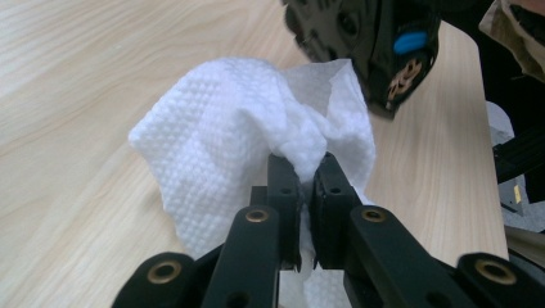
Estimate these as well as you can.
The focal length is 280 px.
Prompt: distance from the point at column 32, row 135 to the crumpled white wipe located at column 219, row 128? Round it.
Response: 10 cm

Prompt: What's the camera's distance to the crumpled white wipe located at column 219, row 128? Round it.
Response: 9 cm

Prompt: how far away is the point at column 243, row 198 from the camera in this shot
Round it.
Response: 10 cm

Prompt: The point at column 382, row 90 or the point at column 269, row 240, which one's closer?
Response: the point at column 269, row 240

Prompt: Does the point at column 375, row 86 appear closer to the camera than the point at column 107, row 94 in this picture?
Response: yep

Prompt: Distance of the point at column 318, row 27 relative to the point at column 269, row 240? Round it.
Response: 10 cm

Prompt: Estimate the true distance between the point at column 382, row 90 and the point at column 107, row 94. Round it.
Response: 14 cm

